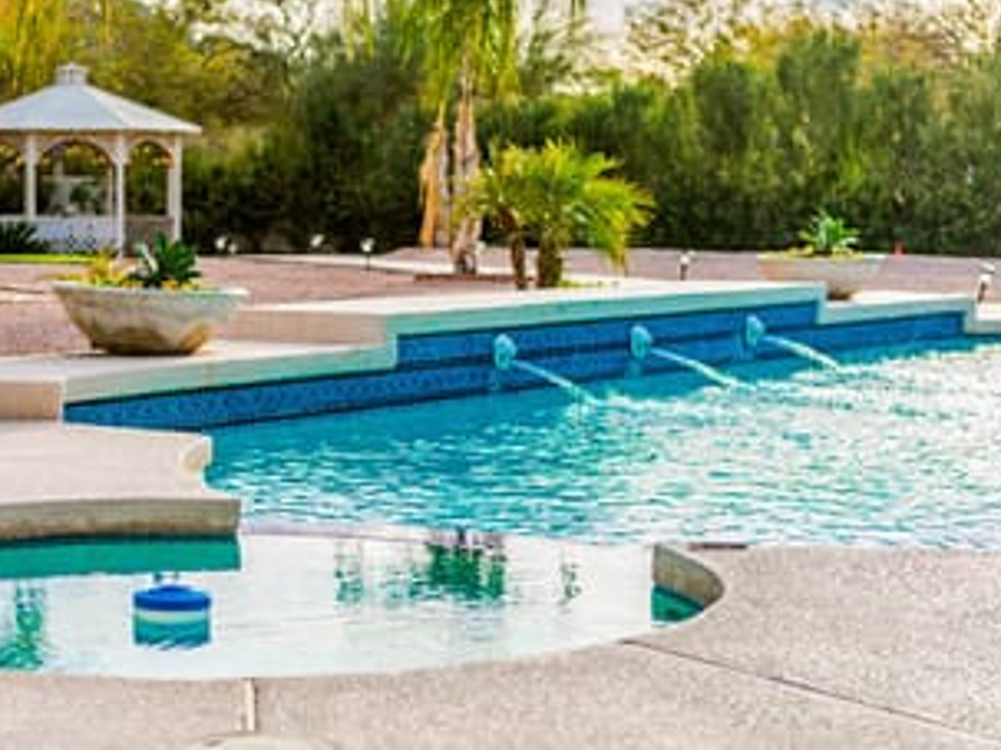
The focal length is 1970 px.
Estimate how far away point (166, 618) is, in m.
5.91
